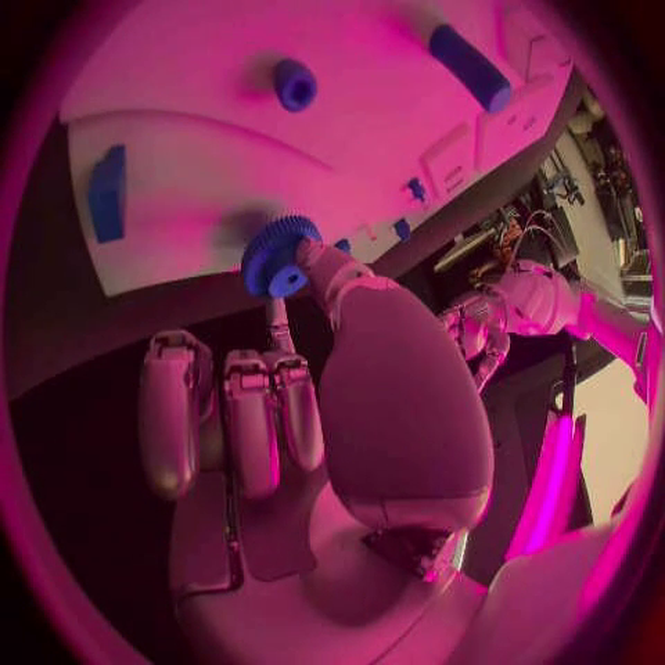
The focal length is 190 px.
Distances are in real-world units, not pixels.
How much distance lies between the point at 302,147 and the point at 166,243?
9.7 cm

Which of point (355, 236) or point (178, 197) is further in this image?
point (355, 236)

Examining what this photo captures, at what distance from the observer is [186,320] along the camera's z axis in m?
0.199

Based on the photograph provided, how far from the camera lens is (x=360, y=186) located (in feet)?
0.463

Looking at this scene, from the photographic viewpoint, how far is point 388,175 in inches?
5.49

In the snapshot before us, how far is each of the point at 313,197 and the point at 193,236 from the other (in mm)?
91

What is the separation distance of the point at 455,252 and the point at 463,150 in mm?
1606

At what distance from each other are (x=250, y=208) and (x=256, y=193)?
0.039 feet

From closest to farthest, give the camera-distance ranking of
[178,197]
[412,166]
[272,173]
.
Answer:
1. [178,197]
2. [272,173]
3. [412,166]

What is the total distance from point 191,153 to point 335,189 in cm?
10.6

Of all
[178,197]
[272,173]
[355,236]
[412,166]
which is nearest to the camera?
[178,197]

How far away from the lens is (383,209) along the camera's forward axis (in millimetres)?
196

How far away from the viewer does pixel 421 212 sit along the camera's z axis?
247 mm

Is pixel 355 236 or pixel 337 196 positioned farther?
pixel 355 236

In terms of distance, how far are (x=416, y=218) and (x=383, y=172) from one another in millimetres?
162

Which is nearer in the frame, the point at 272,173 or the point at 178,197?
the point at 178,197

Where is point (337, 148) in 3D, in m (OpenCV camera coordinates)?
(0.006, -0.089, 0.092)

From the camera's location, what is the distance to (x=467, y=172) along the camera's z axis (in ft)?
0.542

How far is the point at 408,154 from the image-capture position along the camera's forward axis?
12.0cm

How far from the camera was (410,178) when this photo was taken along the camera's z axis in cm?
15.5

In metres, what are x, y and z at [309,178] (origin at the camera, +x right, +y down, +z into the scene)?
(-0.012, -0.084, 0.110)

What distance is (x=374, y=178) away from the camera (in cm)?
13.7

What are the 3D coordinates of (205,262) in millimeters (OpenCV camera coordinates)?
(-100, -46, 130)
